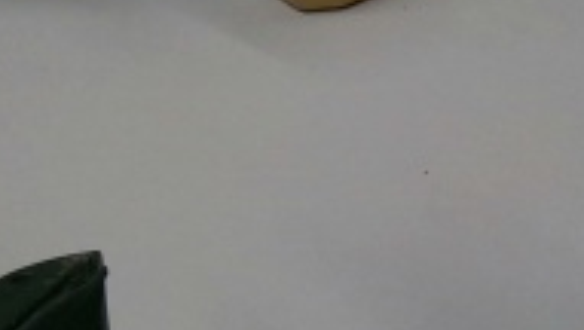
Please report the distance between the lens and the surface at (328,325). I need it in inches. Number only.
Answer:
7.0
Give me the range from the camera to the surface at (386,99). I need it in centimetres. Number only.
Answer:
24.9
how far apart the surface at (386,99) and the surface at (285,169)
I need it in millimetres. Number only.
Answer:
49
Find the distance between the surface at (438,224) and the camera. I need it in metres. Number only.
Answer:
0.197
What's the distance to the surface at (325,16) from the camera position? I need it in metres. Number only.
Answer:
0.306
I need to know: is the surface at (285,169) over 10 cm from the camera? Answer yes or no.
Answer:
yes
